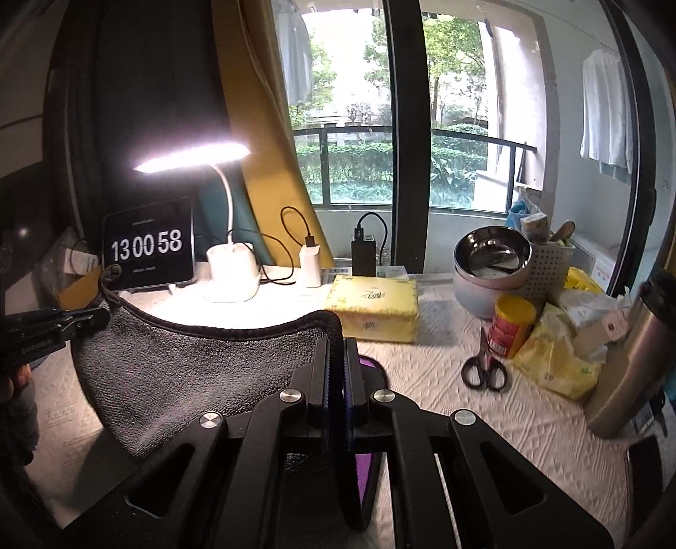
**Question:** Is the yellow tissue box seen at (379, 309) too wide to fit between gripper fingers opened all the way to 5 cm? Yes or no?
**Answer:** Yes

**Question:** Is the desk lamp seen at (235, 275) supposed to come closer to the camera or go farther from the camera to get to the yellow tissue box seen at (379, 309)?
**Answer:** Closer

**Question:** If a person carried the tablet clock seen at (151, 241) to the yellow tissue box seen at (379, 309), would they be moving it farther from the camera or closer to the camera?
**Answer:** Closer

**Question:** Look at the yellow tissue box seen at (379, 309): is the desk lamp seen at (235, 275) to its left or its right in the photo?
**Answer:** Left

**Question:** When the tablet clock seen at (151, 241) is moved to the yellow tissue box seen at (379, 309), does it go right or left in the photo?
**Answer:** Right

